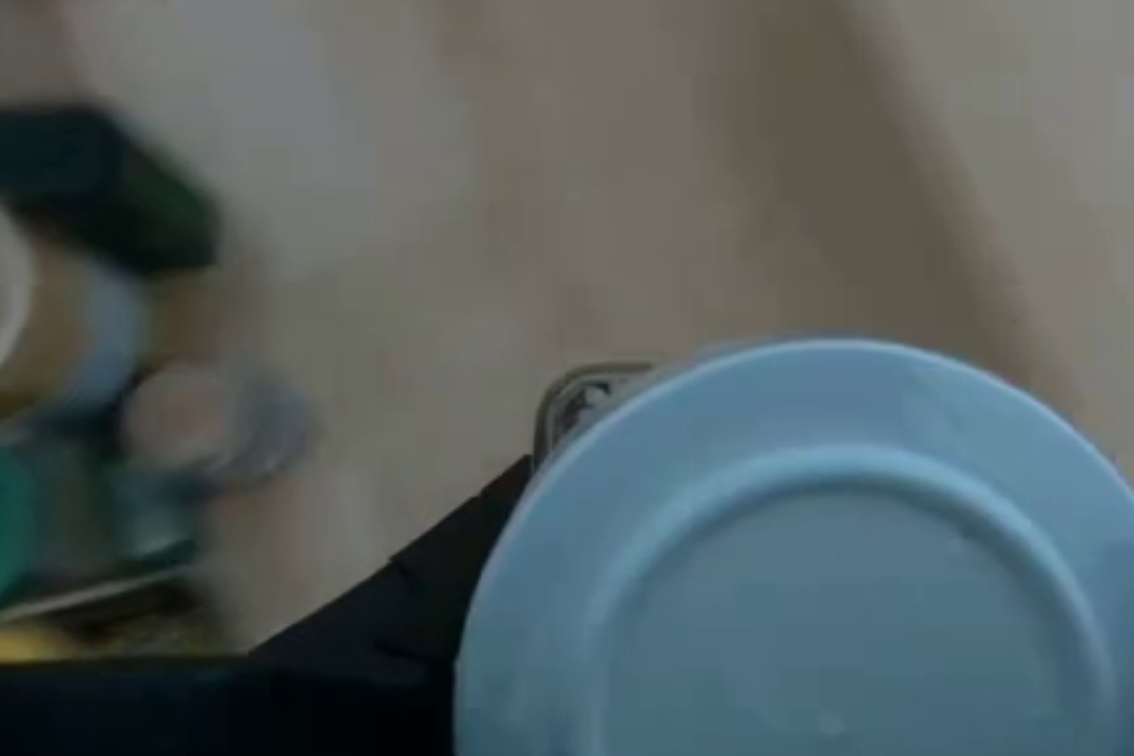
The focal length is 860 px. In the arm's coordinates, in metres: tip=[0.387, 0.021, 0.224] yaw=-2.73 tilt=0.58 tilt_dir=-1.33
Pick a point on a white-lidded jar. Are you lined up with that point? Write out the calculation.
White-lidded jar: pixel (828, 577)
Spot straight below the gripper: (744, 489)
Gap right in the image ≈ -0.006 m (measured parallel to the ground, though from here the point appears right of the landing spot)
Gap up in the image ≈ -0.008 m
Image right, in the arm's axes = (cos(yaw), sin(yaw)) = (cos(-2.73), sin(-2.73)) = (-0.916, -0.400)
Image up, in the arm's axes = (-sin(yaw), cos(yaw)) = (0.400, -0.916)
Move = gap right · image right + gap up · image up = -0.006 · (-0.916, -0.400) + (-0.008) · (0.400, -0.916) = (0.002, 0.010) m
Target = tip + move = (0.387, 0.021) + (0.002, 0.010) = (0.389, 0.031) m
Length of the move = √(0.002² + 0.010²) = 0.010 m
Lined up (within 0.02 m)? 0.010 < 0.02, so yes
